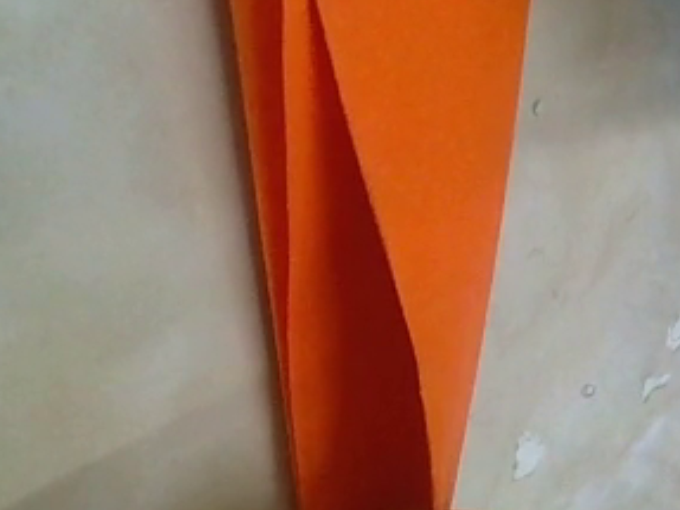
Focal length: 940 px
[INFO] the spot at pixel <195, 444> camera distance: 2.9 in
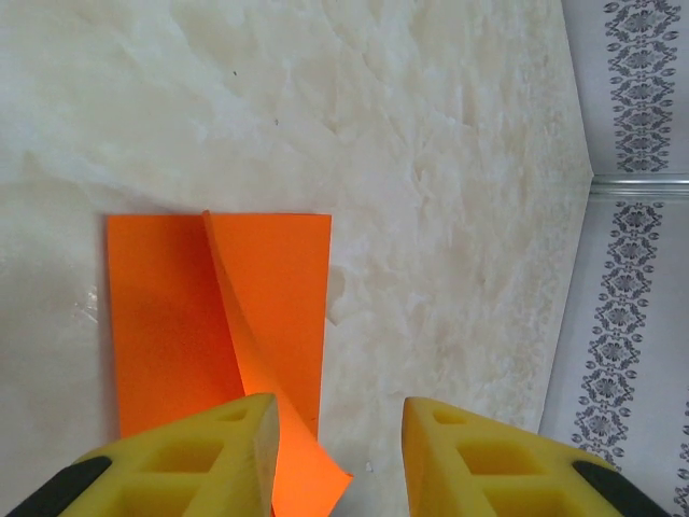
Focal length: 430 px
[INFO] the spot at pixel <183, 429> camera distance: 2.9 in
